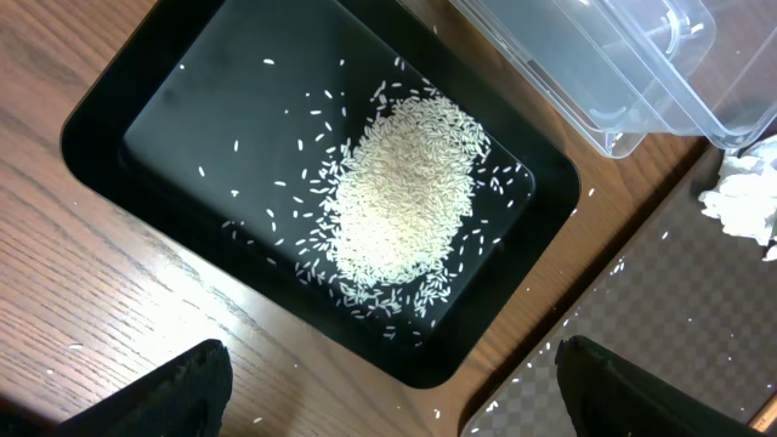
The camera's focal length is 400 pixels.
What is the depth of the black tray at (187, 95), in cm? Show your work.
Real size ≈ 27.7 cm
Edge pixels: (138, 29), (527, 272)
Apparent size = √((527 - 138)² + (272 - 29)²) = 459 px
Depth = focal length · real size / apparent size = 400 · 27.7 / 459 = 24.1 cm
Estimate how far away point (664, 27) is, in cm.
30.4
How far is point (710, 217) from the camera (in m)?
0.340
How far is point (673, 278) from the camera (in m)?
0.341
